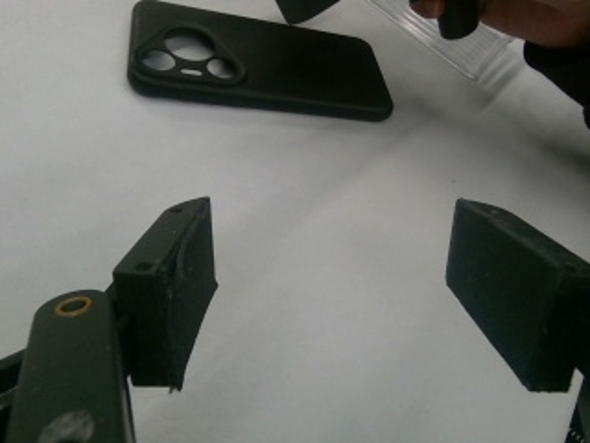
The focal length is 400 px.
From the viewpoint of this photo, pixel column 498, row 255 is 8.9 cm away.
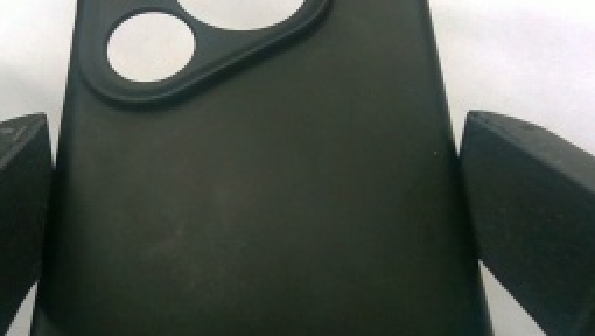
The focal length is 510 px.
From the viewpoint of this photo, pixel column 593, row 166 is 7.9 cm away.
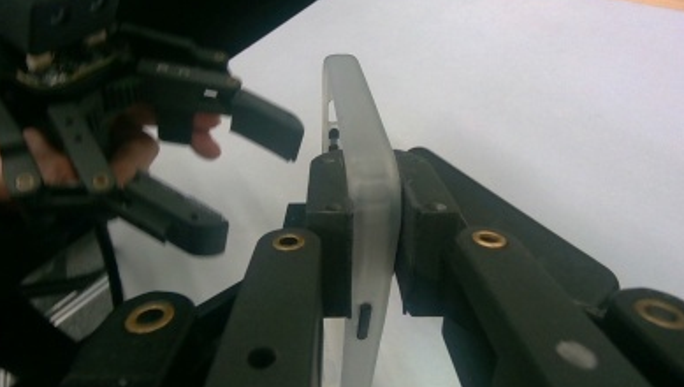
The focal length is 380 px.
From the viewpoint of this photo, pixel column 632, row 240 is 22.0 cm away.
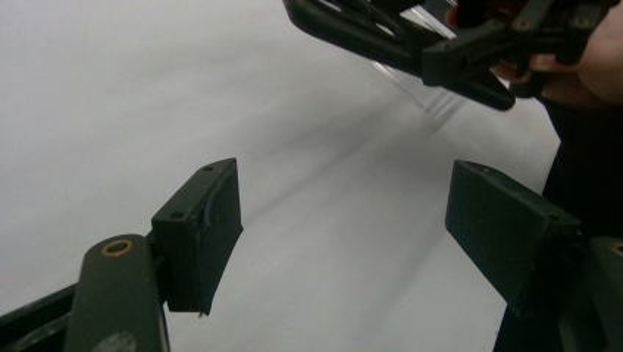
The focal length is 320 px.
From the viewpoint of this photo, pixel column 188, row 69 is 25.4 cm away.
